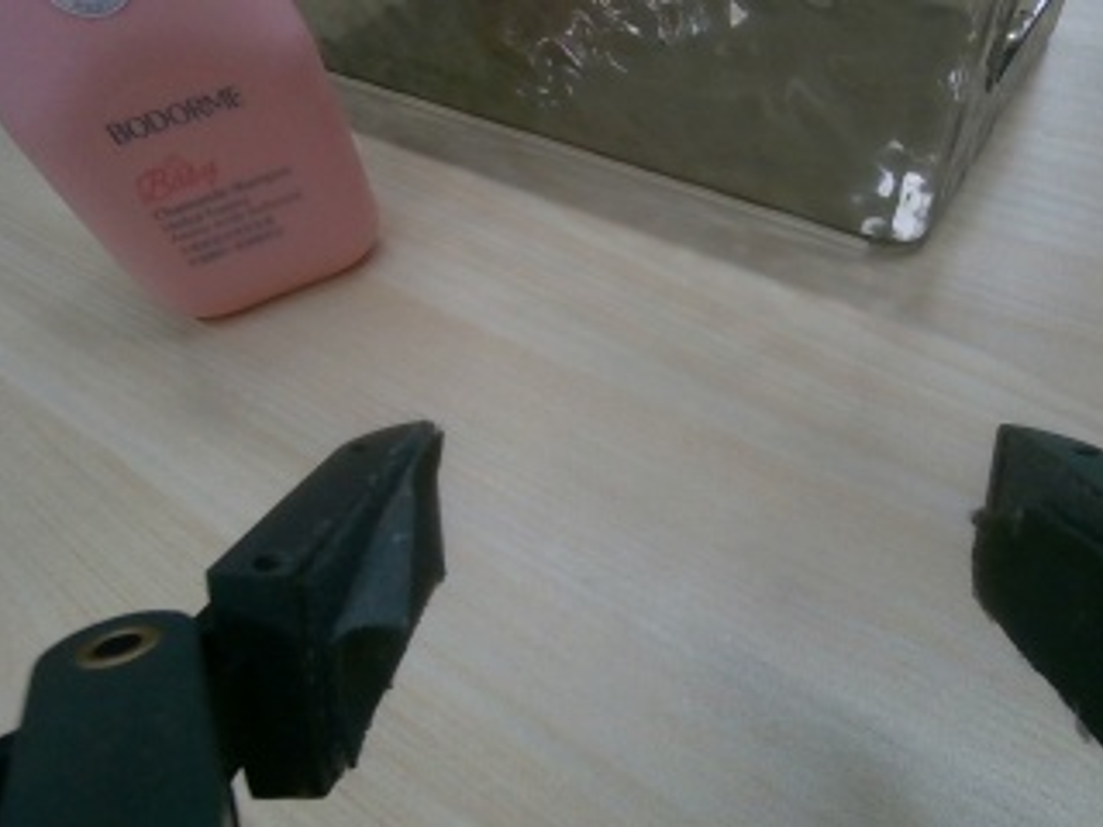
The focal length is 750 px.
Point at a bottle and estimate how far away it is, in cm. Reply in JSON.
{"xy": [167, 105], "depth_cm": 16.8}
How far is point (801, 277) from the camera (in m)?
0.210
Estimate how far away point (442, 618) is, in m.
0.157
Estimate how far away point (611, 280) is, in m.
0.215
